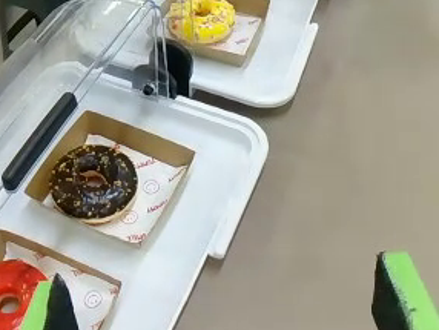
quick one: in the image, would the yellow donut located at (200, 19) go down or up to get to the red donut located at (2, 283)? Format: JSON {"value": "down"}
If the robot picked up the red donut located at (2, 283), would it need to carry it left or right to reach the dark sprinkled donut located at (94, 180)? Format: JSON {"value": "right"}
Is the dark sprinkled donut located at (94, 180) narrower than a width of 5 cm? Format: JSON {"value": false}
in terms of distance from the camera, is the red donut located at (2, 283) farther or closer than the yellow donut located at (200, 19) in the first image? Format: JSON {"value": "closer"}
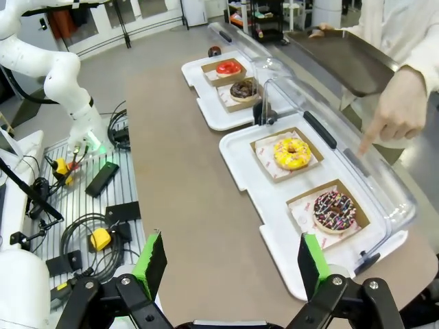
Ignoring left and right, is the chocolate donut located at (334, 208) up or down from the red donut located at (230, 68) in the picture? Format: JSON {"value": "down"}
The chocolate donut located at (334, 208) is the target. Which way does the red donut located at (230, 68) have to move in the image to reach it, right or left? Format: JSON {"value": "right"}
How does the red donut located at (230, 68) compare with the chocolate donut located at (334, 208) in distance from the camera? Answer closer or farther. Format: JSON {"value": "farther"}
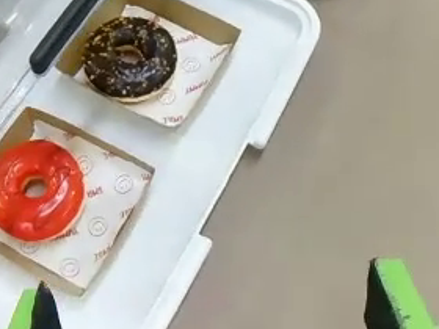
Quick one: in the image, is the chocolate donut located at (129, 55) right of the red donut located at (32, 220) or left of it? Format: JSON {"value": "right"}
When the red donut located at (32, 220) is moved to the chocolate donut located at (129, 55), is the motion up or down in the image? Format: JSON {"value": "up"}
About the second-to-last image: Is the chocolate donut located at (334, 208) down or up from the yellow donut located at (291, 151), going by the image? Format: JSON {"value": "down"}
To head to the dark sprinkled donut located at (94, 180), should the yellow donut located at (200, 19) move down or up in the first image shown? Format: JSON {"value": "down"}
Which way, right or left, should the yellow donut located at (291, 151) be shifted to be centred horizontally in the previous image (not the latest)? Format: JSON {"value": "left"}
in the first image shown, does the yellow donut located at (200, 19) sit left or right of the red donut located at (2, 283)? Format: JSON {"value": "right"}
